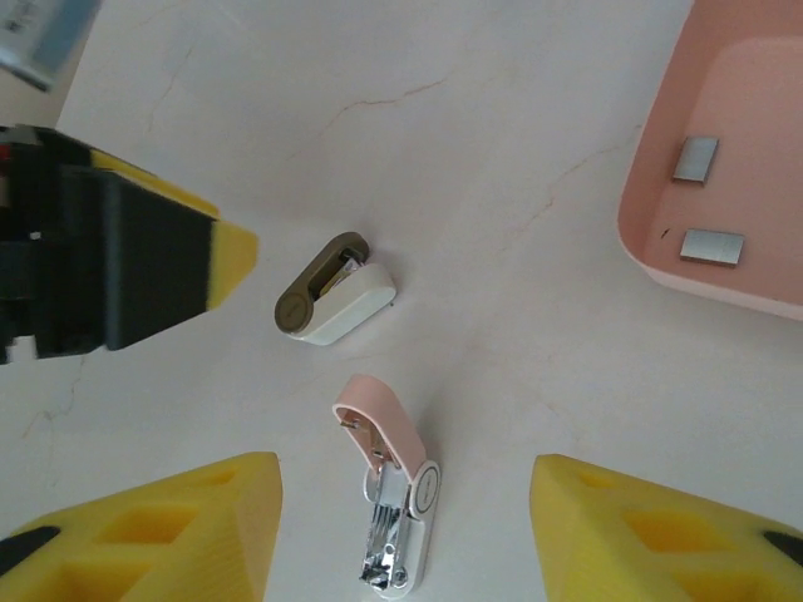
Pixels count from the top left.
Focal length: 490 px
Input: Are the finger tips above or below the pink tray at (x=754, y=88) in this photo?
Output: below
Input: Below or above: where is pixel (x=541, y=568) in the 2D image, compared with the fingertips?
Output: below
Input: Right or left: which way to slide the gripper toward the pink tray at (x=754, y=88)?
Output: right
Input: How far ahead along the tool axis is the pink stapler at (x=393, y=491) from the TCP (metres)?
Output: 0.090
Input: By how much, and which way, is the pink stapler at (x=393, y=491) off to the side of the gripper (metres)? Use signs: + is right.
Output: -0.005
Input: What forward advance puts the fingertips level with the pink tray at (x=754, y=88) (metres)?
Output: 0.159
